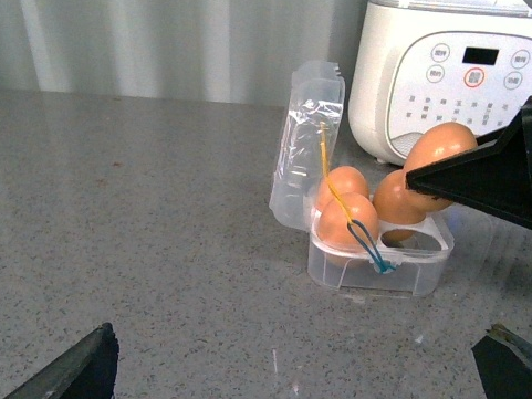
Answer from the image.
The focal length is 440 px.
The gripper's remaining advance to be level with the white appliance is 37.6 cm.
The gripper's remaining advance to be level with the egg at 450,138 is 19.9 cm.
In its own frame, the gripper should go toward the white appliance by 17.9 cm right and 2.4 cm up.
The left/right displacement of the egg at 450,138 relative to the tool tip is 11.4 cm right.
